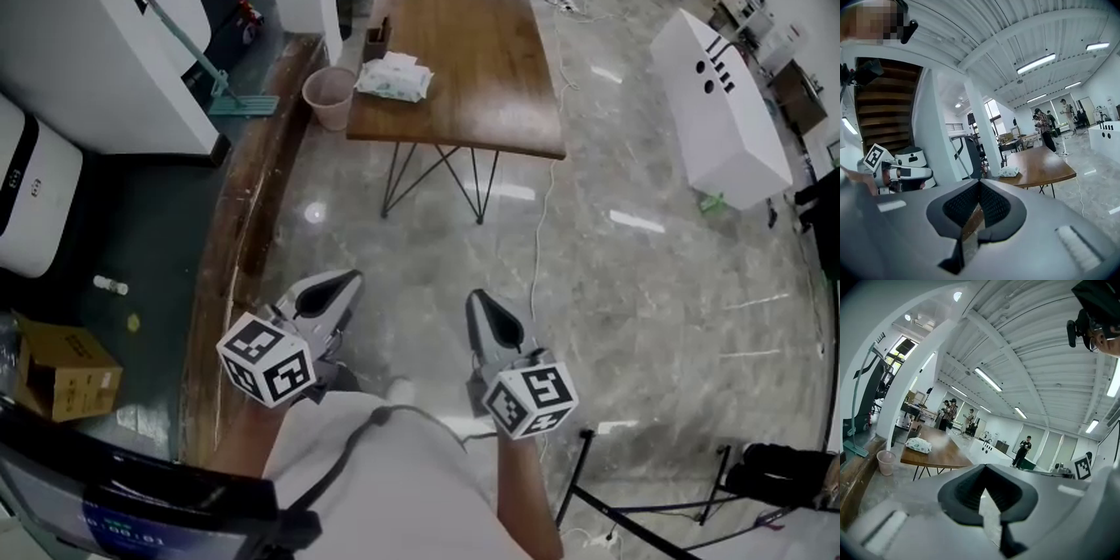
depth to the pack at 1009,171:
2.1ft
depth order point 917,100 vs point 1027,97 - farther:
point 1027,97
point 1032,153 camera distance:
3.3ft
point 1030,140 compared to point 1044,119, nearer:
point 1044,119
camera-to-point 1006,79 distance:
7.7ft
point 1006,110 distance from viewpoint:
19.8ft
